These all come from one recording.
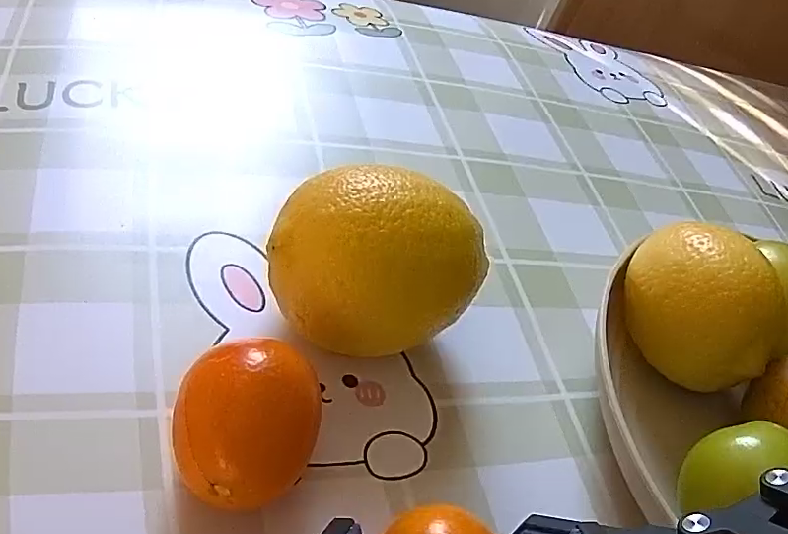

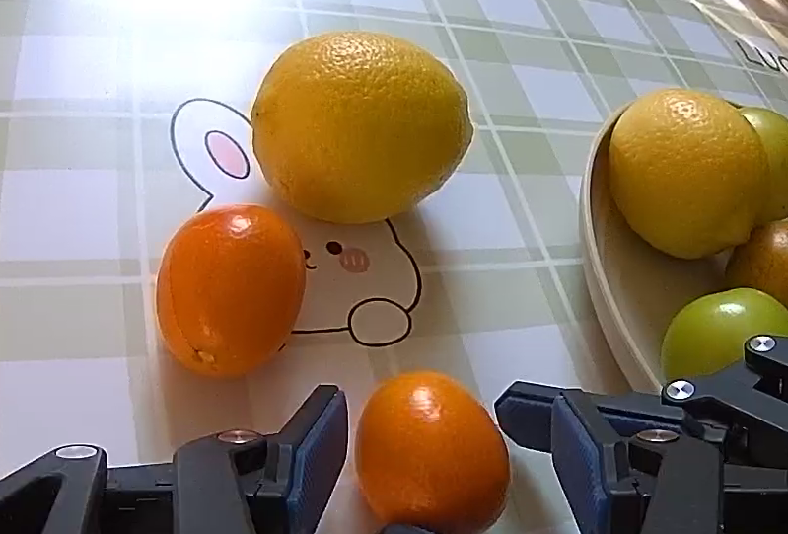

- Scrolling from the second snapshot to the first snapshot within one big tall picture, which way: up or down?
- Up
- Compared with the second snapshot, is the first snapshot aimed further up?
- Yes
